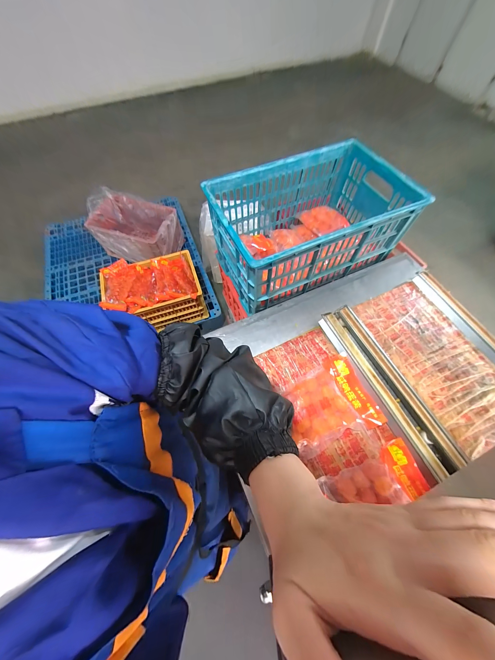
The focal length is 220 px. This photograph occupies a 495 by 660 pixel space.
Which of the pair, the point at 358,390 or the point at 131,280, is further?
the point at 131,280

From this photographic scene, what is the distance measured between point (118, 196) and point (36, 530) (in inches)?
70.60

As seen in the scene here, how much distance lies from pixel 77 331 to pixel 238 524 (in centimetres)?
45.9

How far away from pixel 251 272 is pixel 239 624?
1.020m

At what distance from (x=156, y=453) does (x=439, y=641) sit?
24.2 centimetres

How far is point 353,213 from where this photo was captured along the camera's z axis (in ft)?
2.325

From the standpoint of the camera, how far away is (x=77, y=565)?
0.147 m

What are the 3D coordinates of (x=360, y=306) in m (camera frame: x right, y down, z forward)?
(0.283, -0.058, 0.545)

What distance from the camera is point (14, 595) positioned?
0.126 meters

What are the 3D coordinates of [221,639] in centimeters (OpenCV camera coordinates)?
(-7.3, 88.5, 62.5)

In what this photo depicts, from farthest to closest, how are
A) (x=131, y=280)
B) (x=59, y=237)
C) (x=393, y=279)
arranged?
(x=59, y=237) → (x=131, y=280) → (x=393, y=279)

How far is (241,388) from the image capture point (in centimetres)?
21.1

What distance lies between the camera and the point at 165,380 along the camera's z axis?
242mm

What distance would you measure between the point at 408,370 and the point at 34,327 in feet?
1.994

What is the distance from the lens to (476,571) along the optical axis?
82 mm

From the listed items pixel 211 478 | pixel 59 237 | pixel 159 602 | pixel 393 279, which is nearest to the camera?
pixel 159 602

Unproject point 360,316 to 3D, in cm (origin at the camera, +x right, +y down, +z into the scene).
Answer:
(27.7, -3.2, 53.5)

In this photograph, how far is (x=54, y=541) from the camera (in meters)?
0.146

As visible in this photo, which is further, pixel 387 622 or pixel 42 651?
pixel 42 651

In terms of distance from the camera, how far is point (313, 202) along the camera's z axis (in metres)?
0.737

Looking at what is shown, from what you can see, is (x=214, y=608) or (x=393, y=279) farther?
(x=214, y=608)

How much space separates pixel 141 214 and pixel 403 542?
1801mm

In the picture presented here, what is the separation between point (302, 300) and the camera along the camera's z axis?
579 millimetres
